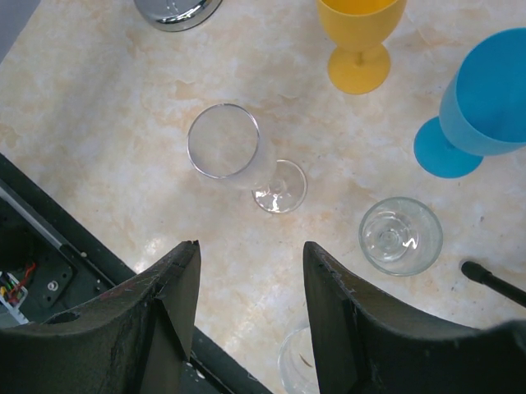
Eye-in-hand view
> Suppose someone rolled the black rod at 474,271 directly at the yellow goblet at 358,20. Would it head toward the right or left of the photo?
left
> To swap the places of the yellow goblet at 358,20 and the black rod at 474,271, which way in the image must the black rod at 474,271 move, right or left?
left
